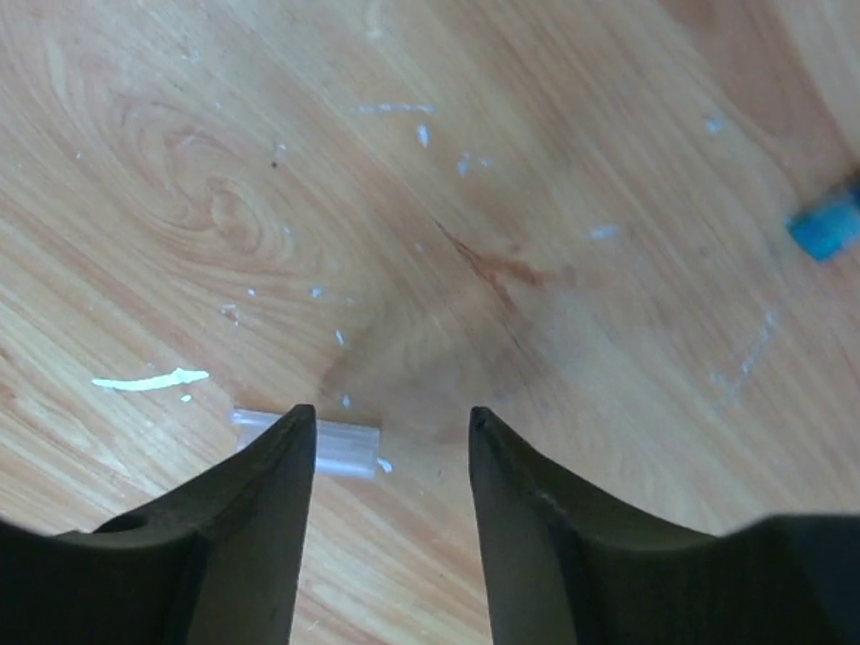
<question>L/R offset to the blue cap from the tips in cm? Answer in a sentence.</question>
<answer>My estimate is 9.7 centimeters to the right.</answer>
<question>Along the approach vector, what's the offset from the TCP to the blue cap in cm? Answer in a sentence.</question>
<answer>It's 1.4 centimeters.</answer>
